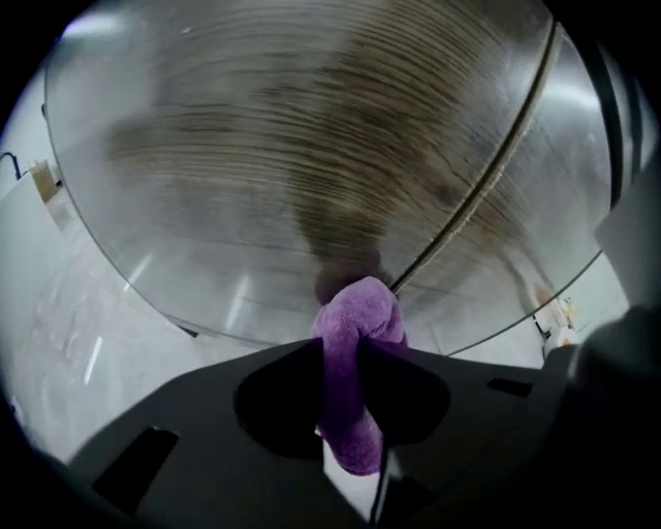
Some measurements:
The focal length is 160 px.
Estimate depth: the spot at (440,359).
5.9cm
